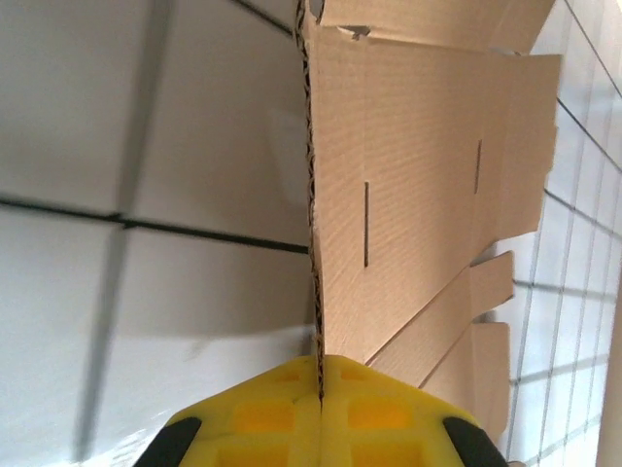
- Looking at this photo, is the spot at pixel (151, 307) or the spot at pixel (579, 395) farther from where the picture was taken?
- The spot at pixel (579, 395)
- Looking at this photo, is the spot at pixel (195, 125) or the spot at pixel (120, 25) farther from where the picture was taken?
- The spot at pixel (195, 125)
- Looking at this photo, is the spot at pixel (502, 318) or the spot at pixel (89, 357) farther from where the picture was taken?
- The spot at pixel (502, 318)
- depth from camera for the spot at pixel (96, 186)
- 133 millimetres
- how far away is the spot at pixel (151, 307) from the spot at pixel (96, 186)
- 49 millimetres
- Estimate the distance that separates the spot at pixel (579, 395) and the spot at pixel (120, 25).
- 687 millimetres
